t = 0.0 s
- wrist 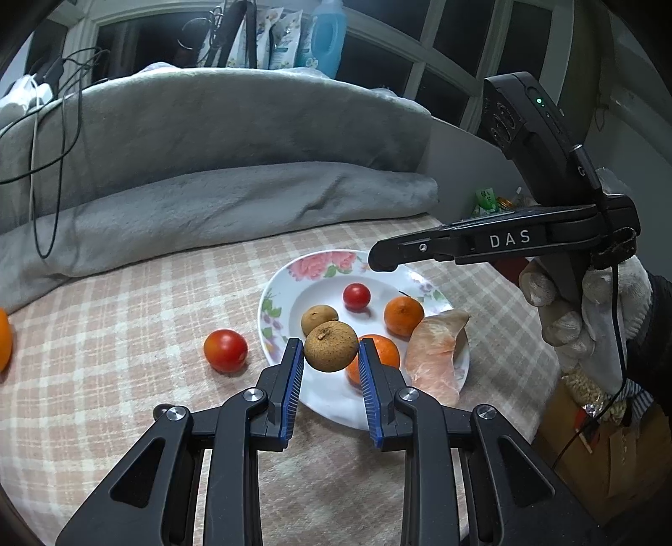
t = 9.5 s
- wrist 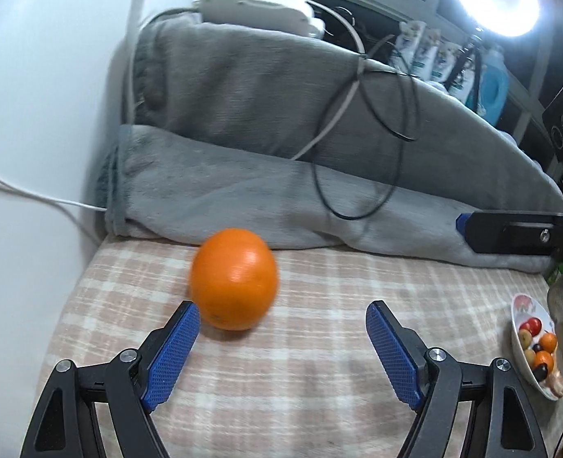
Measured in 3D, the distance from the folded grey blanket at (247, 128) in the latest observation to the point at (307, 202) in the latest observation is 97 millimetres.
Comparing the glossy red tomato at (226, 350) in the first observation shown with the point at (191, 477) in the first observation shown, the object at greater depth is the glossy red tomato at (226, 350) in the first observation shown.
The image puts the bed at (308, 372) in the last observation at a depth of 157 millimetres.
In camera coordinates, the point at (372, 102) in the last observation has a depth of 222 millimetres.
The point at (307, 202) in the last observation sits 243 millimetres from the camera.
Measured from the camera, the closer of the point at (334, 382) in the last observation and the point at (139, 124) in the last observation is the point at (334, 382) in the last observation.
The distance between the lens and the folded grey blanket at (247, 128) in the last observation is 240 millimetres.
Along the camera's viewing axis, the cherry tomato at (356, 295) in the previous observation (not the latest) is 230 millimetres out.
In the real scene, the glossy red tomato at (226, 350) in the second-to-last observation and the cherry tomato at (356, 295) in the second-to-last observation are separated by 121 millimetres, point to point.
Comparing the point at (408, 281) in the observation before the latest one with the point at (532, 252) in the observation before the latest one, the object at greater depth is the point at (408, 281) in the observation before the latest one.
